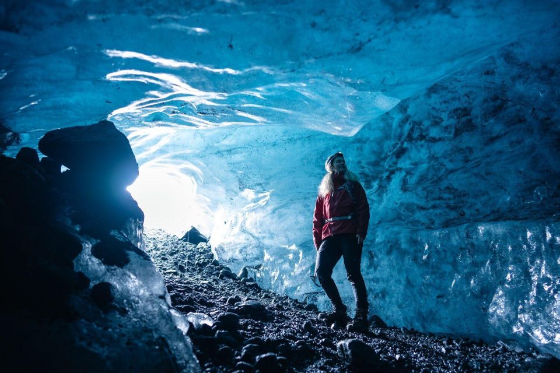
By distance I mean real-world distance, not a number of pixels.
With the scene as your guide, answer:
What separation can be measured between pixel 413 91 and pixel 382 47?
4.05 ft

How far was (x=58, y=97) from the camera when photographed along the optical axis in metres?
3.29

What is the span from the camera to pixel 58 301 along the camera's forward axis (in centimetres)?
168

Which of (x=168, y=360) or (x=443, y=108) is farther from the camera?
(x=443, y=108)

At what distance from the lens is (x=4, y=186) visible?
222 centimetres

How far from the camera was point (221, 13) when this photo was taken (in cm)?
246

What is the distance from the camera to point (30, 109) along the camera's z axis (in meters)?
3.36

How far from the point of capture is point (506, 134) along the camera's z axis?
3.87 metres

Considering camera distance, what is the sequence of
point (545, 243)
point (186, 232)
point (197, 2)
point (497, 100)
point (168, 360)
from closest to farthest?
point (168, 360), point (197, 2), point (545, 243), point (497, 100), point (186, 232)

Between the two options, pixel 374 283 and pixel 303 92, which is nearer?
pixel 303 92

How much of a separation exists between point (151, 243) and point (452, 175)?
238 inches

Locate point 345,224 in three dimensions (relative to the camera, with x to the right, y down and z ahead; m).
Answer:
(0.81, 0.47, 3.51)

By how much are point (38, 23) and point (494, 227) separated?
17.8 feet

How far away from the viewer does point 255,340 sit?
2113mm

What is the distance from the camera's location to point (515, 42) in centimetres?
353

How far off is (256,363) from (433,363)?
1.42 m

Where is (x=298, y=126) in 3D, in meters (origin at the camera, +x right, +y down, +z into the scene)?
(0.33, -1.07, 4.98)

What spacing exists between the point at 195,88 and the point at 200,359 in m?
2.92

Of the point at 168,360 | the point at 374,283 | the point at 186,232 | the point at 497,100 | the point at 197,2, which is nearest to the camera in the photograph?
the point at 168,360

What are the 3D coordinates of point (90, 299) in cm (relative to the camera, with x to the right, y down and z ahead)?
(-123, 74, 184)

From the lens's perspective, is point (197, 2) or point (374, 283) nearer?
point (197, 2)

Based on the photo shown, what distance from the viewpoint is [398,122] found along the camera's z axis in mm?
4875

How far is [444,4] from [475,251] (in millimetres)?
3128
